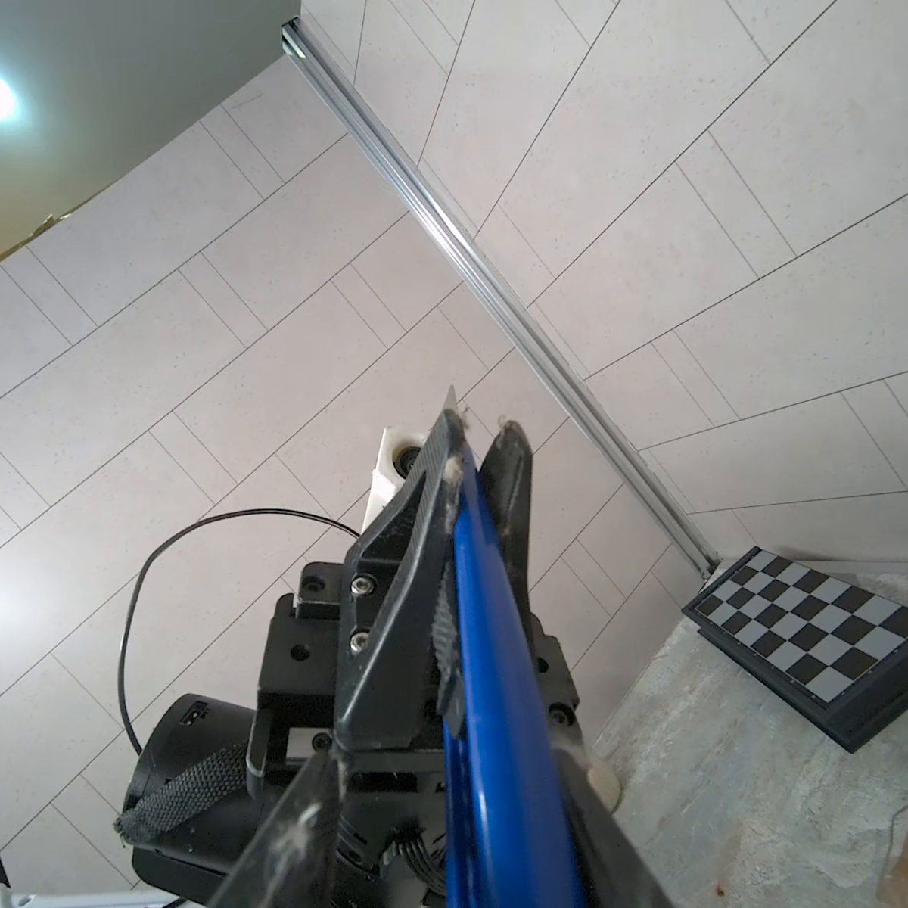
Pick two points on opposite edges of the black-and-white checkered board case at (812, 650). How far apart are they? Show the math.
True size ≈ 13.2 cm
Edges: (777, 694), (861, 589)
Size in the image = √((861 − 777)² + (694 − 589)²) = 134 px
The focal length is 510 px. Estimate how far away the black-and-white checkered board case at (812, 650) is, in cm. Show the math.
Distance = focal length × true size / size in the image = 510 × 13.2 / 134 = 50.2 cm
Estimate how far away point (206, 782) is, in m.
0.207
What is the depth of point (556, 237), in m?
0.632
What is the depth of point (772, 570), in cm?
61.2
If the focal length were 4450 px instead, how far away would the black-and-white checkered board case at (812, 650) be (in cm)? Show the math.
Distance = focal length × true size / size in the image = 4450 × 13.2 / 134 = 438.4 cm
